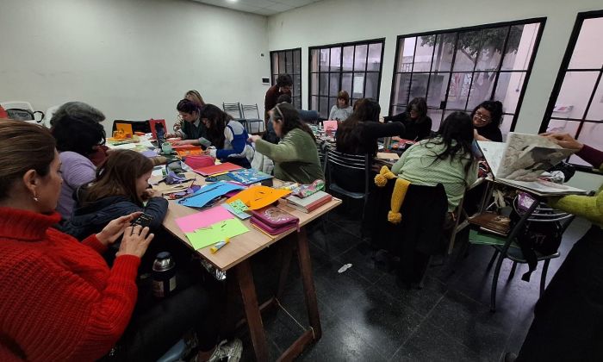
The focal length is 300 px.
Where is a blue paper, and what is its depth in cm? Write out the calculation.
Location: (209, 194)
Edge pixels: (180, 203), (243, 186)
Size in pixels = sqrt((243 - 180)**2 + (203 - 186)**2) = 65 px
Real size ~ 35.4 cm
Distance from the camera = focal length * real size / size in pixels = 300 * 35.4 / 65 = 163.4 cm
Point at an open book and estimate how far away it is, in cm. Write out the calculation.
Location: (526, 163)
Edge pixels: (477, 143), (586, 191)
Size in pixels = sqrt((586 - 477)**2 + (191 - 143)**2) = 119 px
Real size ~ 55.5 cm
Distance from the camera = focal length * real size / size in pixels = 300 * 55.5 / 119 = 139.9 cm
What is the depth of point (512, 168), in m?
1.414
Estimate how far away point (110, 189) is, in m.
1.327
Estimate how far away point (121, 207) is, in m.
1.288
